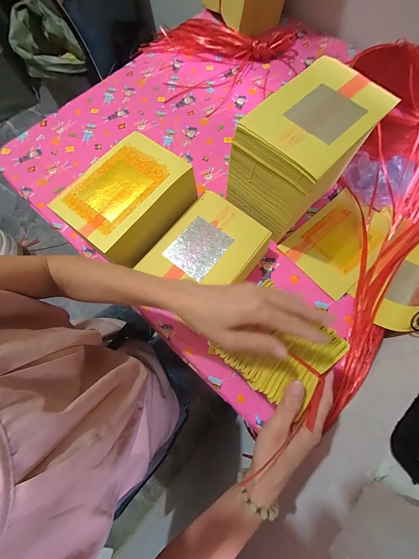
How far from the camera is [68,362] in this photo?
0.246 metres

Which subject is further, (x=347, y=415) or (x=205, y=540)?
(x=347, y=415)

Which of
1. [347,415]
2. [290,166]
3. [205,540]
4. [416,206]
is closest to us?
[205,540]

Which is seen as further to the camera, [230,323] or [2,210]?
[2,210]

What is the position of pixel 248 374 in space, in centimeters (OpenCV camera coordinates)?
(4.8, 11.6, 27.7)

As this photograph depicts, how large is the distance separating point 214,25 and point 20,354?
95.3 cm

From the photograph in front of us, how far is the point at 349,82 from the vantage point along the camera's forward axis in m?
0.383

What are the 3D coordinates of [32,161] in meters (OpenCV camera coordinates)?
(-0.456, -0.304, 0.586)

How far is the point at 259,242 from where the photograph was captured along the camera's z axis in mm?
431

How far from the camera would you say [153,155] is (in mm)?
433

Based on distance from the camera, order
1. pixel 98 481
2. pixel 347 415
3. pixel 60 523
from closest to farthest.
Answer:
pixel 60 523, pixel 98 481, pixel 347 415

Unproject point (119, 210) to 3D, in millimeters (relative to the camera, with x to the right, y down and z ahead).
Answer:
(-157, -119, 396)

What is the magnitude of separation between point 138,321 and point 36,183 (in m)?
0.430

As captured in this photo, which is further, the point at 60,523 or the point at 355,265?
the point at 355,265

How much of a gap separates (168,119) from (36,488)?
2.452ft

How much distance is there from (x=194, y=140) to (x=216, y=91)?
18.3cm

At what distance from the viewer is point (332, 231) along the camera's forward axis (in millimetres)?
509

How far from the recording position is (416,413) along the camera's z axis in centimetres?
27.2

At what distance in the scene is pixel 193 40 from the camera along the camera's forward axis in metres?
0.680

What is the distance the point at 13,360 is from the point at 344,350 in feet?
1.149

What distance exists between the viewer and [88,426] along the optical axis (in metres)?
0.218

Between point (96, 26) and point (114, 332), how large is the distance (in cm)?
140.7

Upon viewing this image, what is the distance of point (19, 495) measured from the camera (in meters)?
0.155
